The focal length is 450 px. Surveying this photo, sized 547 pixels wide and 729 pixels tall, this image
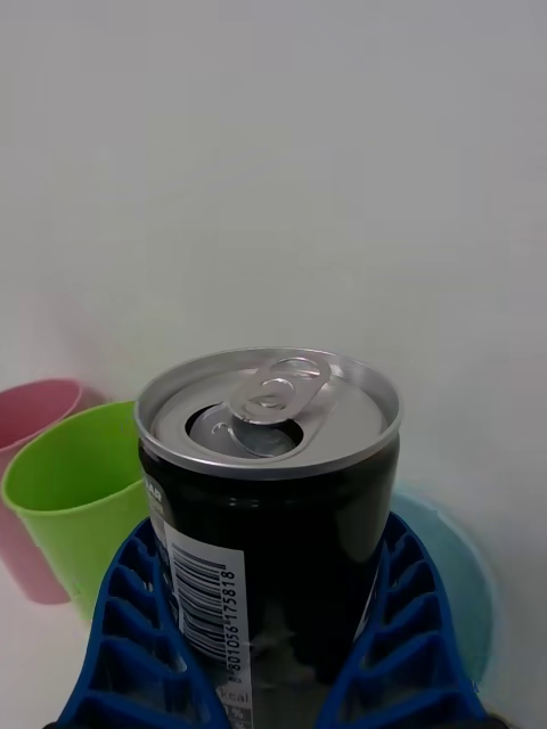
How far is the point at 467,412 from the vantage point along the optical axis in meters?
0.247

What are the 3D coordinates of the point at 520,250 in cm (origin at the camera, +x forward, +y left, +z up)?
(19.8, -11.2, 5.3)

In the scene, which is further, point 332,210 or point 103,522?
point 103,522

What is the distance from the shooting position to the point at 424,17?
0.186m

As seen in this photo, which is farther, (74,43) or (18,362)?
(18,362)

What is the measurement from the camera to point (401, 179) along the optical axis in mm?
216

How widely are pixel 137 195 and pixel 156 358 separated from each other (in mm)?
143

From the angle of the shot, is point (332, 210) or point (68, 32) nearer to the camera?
point (332, 210)

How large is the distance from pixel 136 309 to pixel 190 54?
0.203 metres

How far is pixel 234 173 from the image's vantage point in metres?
0.274

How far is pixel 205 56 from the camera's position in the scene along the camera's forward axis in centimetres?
25.4

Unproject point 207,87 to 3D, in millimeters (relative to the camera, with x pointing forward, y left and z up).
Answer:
(261, 36, 165)

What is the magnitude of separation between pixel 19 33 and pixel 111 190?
136 mm

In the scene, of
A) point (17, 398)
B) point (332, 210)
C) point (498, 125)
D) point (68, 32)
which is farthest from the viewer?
point (17, 398)

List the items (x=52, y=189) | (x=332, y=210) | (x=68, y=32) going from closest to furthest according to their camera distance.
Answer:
(x=332, y=210), (x=68, y=32), (x=52, y=189)

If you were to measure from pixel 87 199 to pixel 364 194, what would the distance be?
25.0cm

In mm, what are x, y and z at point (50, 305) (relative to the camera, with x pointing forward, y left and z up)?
(492, 241, 69)

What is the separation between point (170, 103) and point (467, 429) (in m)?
0.269

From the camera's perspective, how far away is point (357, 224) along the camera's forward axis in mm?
240

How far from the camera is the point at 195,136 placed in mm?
280

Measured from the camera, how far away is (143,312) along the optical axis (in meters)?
0.392

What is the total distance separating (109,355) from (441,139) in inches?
14.45

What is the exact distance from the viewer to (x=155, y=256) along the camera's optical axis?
0.350 metres
